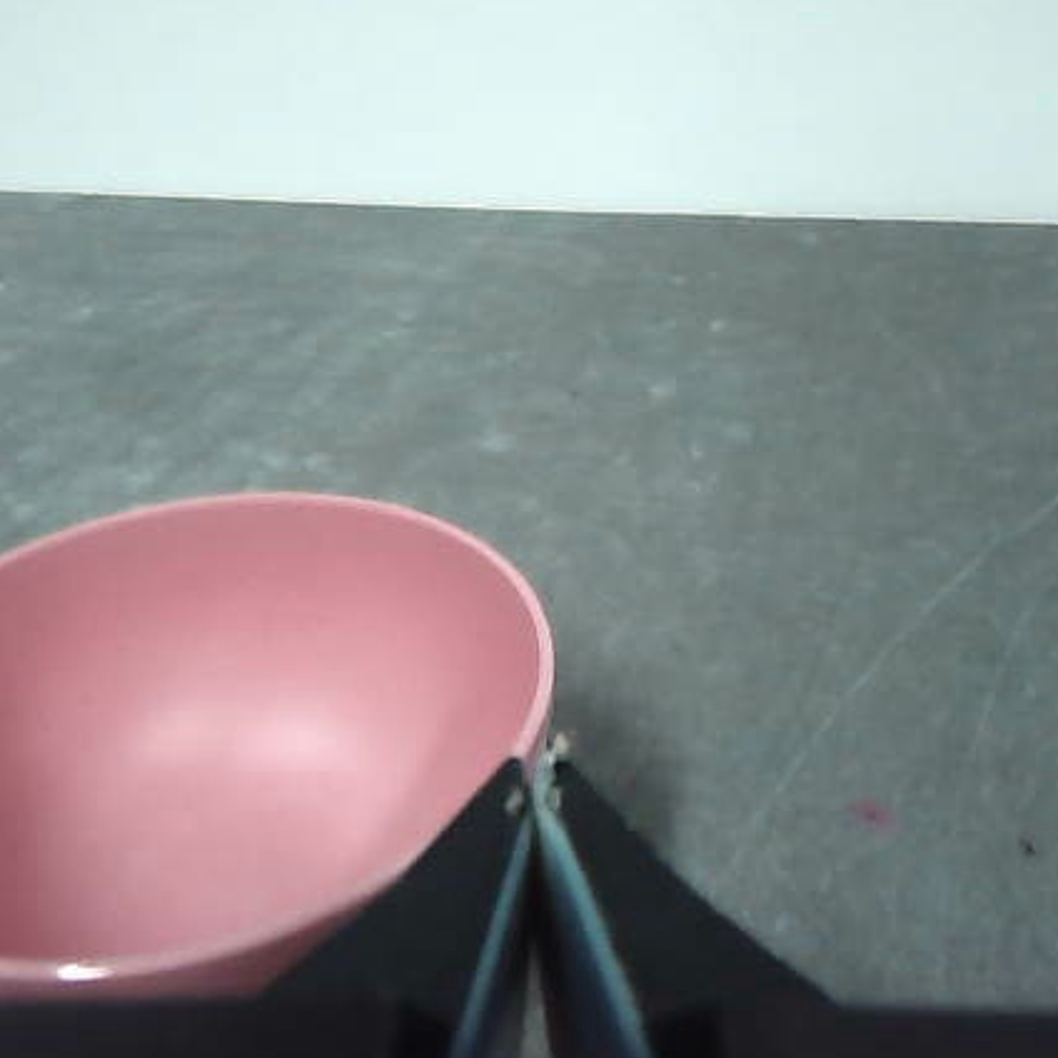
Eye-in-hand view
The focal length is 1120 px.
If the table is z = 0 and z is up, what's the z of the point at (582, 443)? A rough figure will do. 0 inches
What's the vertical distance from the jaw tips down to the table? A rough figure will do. 5 inches
